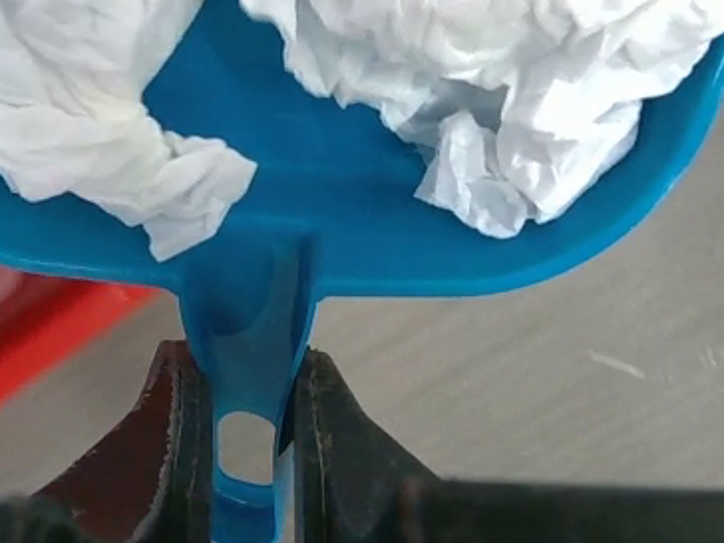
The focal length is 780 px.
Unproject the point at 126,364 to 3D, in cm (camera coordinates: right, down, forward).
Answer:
(-10.7, 4.2, 34.5)

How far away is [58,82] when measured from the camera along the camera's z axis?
0.098 metres

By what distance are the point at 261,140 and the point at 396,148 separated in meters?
0.022

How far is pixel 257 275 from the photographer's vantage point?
0.398 feet

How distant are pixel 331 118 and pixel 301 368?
40 millimetres

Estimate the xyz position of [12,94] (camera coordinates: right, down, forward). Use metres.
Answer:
(-0.046, -0.023, 0.098)

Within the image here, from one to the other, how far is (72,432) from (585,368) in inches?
9.17

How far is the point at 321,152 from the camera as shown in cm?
12.7

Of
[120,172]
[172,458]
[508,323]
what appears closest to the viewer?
[172,458]

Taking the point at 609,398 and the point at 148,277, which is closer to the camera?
the point at 148,277

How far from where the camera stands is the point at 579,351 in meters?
0.340

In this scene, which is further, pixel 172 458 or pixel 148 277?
pixel 148 277

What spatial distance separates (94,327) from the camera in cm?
25.4

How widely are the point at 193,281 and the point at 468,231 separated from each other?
0.138 feet

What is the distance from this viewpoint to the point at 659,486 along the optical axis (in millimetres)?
359

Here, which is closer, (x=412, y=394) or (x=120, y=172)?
(x=120, y=172)

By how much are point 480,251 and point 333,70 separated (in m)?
0.033

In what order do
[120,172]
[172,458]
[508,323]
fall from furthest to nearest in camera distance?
[508,323] > [120,172] > [172,458]

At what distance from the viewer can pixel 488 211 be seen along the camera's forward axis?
11.4cm

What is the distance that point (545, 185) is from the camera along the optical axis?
0.341ft

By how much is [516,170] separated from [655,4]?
25mm

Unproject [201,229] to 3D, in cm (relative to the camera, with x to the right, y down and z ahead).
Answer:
(-2.5, -0.6, 11.8)

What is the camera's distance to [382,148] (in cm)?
12.7
